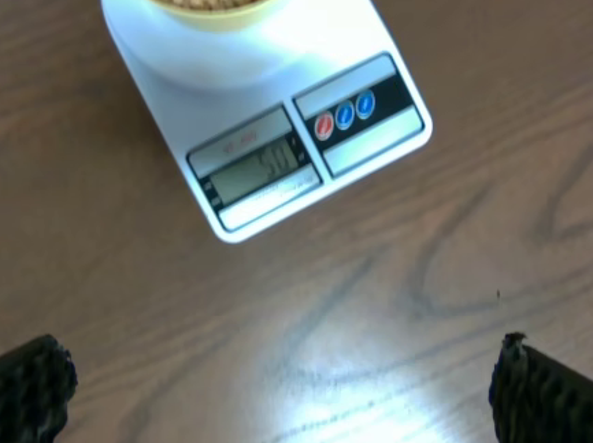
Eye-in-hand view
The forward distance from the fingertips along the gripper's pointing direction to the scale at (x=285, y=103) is 20 centimetres.
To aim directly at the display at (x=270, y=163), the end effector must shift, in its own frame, down.
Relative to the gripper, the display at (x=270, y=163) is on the left.
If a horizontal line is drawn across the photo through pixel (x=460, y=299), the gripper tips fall below it.
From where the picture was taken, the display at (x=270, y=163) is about 27 centimetres away.
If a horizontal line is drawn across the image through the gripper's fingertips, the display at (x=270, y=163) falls above it.
